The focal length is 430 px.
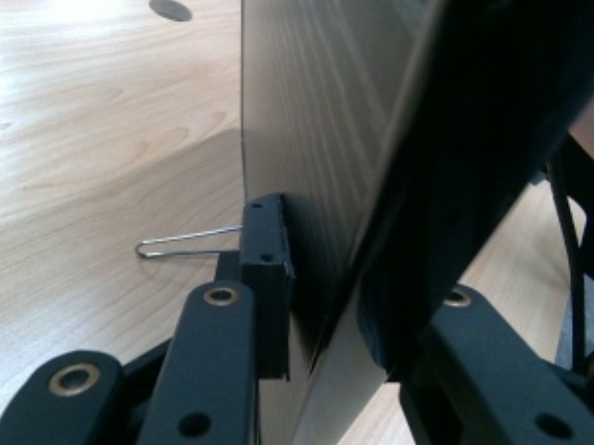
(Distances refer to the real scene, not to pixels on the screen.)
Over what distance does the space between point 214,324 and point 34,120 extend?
303 millimetres

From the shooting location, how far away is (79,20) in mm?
394

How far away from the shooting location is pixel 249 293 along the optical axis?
0.08 meters

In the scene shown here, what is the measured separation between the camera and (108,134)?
1.039 feet

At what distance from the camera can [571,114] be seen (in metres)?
0.04

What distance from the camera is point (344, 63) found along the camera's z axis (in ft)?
0.21

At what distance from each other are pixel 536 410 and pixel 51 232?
26.3 cm

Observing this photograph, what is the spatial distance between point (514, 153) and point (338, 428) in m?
0.07

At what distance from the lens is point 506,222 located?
1.537 ft

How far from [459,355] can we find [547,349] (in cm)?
36.3

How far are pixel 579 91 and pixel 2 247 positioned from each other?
0.27 metres

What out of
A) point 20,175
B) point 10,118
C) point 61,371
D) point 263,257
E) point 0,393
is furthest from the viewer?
point 10,118

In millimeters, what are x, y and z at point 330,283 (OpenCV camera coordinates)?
(5, 10, 68)

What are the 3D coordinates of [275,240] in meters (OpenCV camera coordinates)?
(-0.005, 0.004, 0.091)

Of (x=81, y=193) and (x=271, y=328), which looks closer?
(x=271, y=328)

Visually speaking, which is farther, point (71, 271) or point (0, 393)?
point (71, 271)

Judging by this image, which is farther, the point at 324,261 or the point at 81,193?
the point at 81,193

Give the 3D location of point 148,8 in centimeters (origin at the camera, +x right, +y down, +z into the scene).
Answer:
(-16.5, -23.6, 45.7)

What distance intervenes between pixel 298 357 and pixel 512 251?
0.41 m

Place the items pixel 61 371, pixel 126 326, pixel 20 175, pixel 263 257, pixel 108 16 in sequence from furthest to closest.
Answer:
pixel 108 16
pixel 20 175
pixel 126 326
pixel 263 257
pixel 61 371

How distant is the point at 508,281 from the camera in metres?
0.40

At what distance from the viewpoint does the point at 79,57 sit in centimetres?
36.0

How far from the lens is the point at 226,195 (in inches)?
12.86
